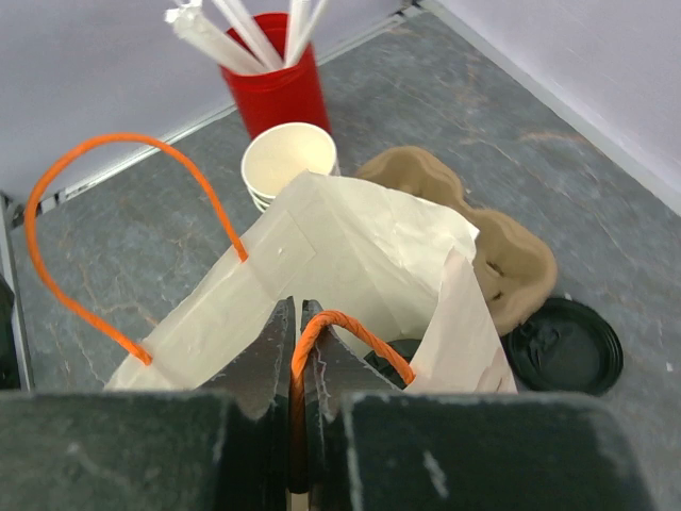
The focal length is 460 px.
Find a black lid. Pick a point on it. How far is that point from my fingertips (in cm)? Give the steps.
Where the fingertips would meet: at (299, 309), depth ≈ 15.0 cm
Black lid: at (564, 351), depth ≈ 41.3 cm
Forward = object depth − fingertip depth = 41.3 − 15.0 = 26.3 cm
Right of the fingertips ≈ 23.7 cm
Down from the fingertips ≈ 6.9 cm
Distance = √(forward² + right² + down²) = √(26.3² + 23.7² + 6.9²) = 36.1 cm
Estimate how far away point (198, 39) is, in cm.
45.9
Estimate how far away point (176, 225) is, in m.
0.59
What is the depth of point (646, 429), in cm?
38.8
